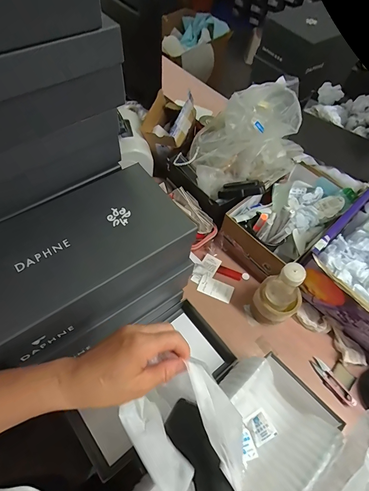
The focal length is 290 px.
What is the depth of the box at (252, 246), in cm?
72.5
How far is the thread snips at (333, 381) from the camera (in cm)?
59.7
